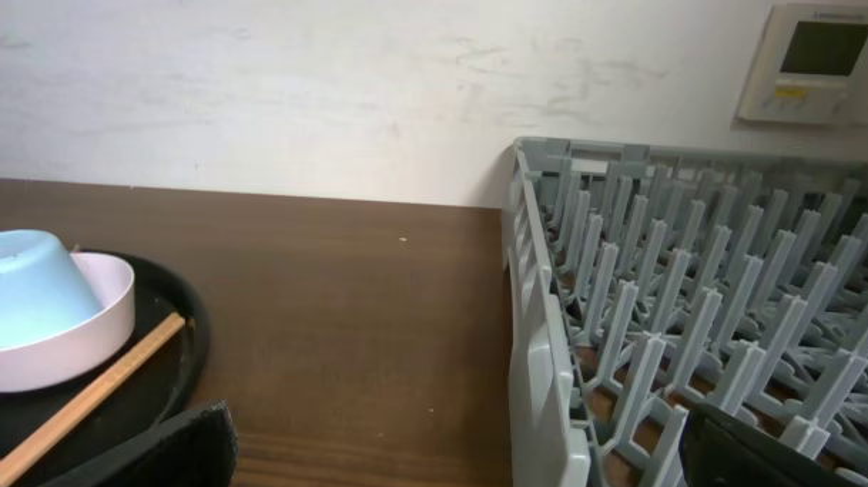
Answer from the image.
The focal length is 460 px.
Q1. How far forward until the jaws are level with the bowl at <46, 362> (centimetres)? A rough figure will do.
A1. The bowl at <46, 362>: 17 cm.

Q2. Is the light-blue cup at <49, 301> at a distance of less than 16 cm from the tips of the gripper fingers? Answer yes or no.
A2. No

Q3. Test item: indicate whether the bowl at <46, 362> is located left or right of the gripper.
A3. Looks like left.

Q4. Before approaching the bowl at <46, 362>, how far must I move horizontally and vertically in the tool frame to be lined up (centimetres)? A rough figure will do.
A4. The in-plane displacement from the gripper axis to the bowl at <46, 362> amounts to 27 cm to the left and 12 cm down.

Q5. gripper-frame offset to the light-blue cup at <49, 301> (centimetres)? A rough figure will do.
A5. The gripper should go 27 cm to the left, 8 cm down and 19 cm forward.

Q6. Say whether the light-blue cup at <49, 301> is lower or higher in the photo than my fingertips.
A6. In the photo, the light-blue cup at <49, 301> appears higher than the fingertips.

